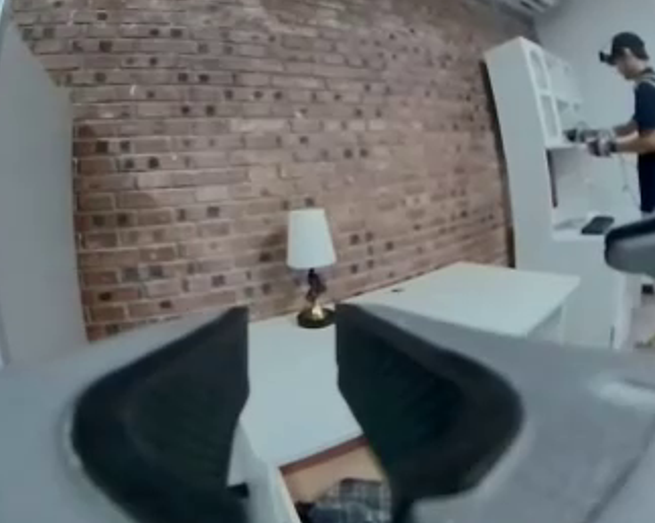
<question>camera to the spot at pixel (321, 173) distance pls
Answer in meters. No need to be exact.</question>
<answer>about 1.11 m</answer>
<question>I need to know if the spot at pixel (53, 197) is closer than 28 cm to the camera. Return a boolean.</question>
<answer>false</answer>
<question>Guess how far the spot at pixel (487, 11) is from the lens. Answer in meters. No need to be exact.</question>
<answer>about 1.58 m</answer>
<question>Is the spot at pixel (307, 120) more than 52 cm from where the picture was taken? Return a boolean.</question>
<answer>true</answer>
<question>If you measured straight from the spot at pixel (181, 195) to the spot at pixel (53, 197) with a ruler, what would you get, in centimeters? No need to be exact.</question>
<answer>about 40 cm</answer>
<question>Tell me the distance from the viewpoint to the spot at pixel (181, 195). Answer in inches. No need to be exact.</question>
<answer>about 35 in</answer>
